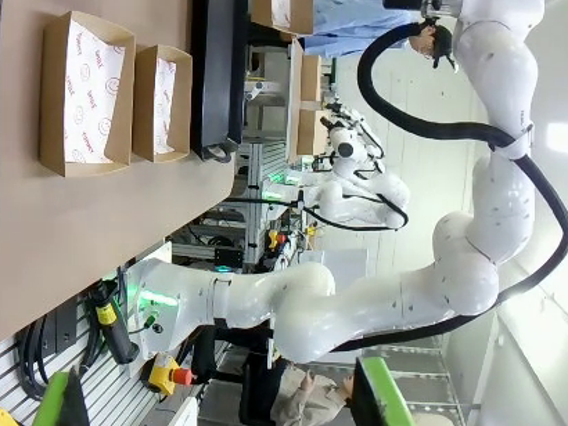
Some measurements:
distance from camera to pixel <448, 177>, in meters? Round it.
4.75 meters
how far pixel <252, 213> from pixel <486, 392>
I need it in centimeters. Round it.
305 centimeters
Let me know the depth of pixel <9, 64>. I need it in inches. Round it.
13 inches
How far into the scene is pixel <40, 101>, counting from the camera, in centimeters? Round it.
39 centimeters
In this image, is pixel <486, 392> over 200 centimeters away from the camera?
yes
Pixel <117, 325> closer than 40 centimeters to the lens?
no
